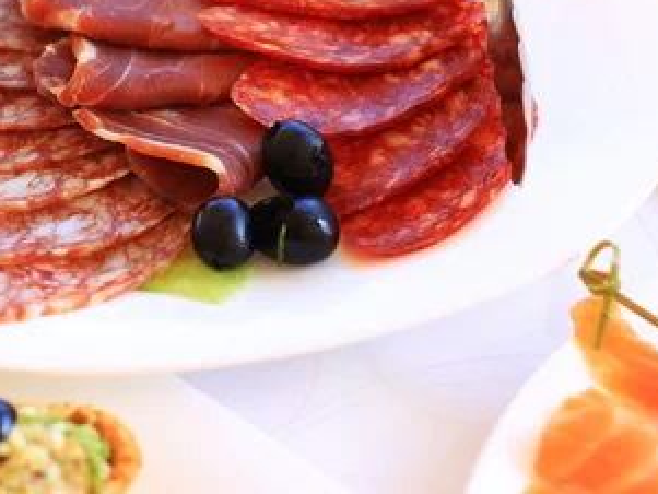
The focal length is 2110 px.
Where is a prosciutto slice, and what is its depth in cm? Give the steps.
Location: (141, 77)
Edges: (47, 75), (239, 77)
Size in the image = √((239 - 47)² + (77 - 75)²) = 192 px
True size ≈ 5.4 cm
Depth = focal length · true size / size in the image = 2110 · 5.4 / 192 = 59.3 cm
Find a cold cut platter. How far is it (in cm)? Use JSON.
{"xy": [210, 62], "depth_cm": 60.0}
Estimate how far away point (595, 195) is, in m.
0.55
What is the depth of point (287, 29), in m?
0.60
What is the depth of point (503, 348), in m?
0.56
